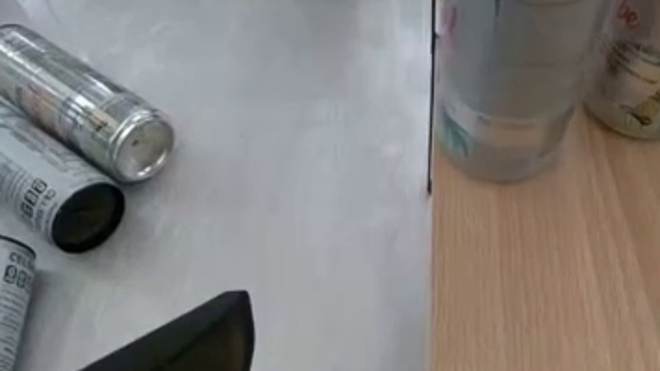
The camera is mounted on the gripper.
| the can at (78, 104) side-to-side offset from the fingertips | 23.3 cm to the left |
| the can at (78, 104) forward distance from tips along the tool axis | 31.8 cm |
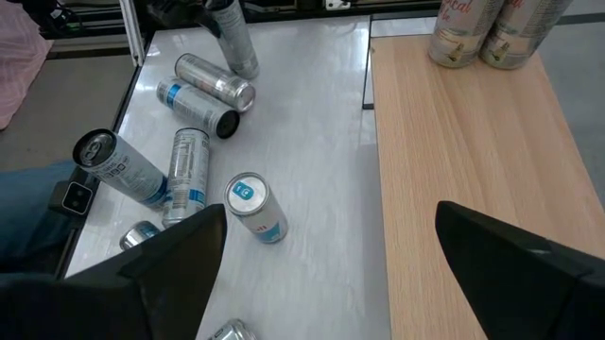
| the blue-labelled can at (106, 156) side-to-side offset from the fingertips | 24.1 cm to the left |
| the blue-tab can at (250, 201) forward distance from tips along the tool axis | 20.7 cm |
